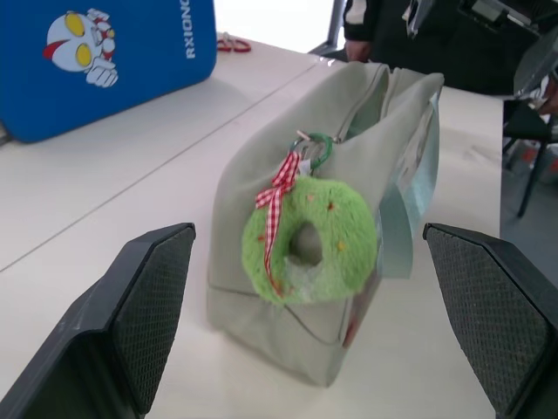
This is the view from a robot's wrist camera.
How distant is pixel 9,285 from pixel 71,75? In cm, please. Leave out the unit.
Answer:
28.1
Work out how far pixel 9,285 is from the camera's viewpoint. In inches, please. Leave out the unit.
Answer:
10.5
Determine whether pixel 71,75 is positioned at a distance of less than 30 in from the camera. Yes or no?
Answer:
Yes
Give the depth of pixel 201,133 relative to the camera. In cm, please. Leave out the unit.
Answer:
47.4
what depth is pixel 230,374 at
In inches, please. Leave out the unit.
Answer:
8.8
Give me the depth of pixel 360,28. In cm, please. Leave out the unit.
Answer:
83.9
